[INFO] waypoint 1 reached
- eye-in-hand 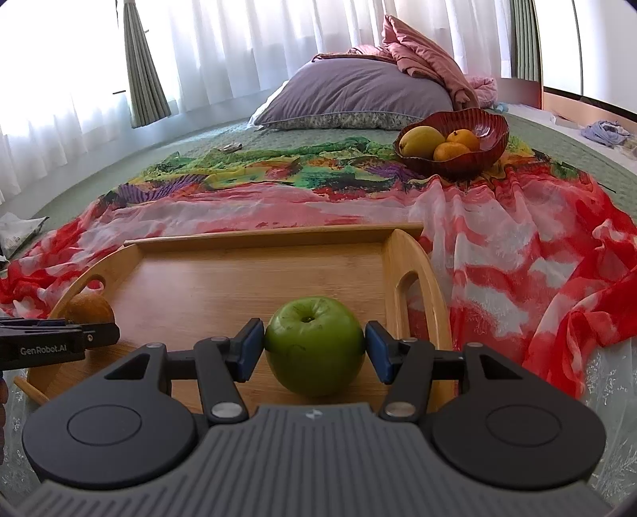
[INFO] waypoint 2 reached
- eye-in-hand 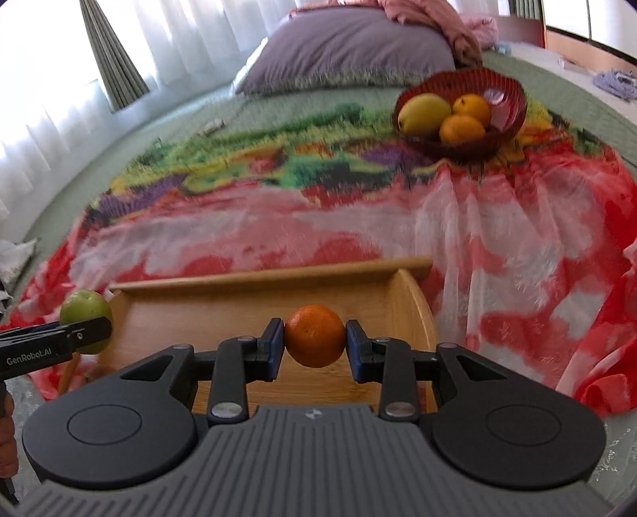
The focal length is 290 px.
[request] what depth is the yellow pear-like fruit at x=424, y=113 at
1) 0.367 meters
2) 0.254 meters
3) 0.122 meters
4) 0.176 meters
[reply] 1
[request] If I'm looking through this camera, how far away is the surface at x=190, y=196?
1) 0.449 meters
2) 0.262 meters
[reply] 1
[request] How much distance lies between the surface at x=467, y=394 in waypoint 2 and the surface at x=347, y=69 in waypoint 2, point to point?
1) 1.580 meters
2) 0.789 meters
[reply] 2
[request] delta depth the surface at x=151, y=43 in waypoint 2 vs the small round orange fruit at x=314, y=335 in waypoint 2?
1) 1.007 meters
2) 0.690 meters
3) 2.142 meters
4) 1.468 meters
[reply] 1
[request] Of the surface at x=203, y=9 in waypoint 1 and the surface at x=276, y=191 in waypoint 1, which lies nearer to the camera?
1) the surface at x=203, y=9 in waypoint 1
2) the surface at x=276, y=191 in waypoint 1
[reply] 2
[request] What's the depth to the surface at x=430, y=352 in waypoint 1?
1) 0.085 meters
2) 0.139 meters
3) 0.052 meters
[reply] 1
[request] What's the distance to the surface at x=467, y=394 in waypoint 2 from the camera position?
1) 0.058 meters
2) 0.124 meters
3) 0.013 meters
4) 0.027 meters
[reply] 1
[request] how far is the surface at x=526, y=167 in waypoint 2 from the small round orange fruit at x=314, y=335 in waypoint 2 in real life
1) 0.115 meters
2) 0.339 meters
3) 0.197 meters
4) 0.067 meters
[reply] 2
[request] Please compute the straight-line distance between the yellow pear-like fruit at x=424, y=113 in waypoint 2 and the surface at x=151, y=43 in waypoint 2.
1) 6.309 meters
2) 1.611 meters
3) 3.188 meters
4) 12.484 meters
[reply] 2
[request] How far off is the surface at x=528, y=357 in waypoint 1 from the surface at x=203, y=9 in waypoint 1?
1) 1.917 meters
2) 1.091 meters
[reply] 1
